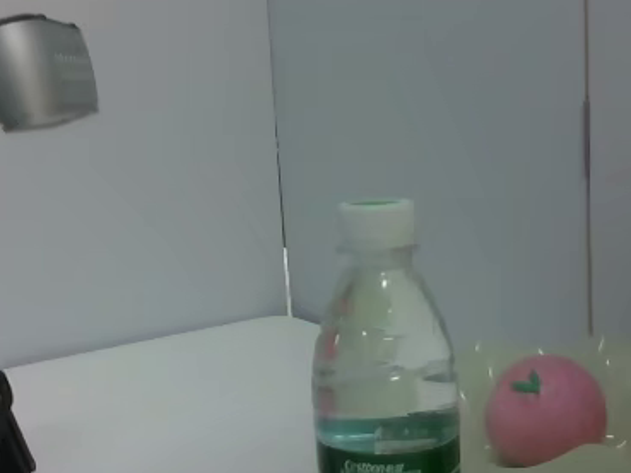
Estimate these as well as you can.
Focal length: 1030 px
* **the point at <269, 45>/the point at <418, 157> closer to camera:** point at <418, 157>
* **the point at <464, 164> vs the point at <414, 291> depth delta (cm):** 35
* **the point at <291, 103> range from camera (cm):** 95
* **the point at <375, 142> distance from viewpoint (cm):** 85
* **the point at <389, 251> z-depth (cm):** 41
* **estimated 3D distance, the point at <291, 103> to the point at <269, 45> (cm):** 6
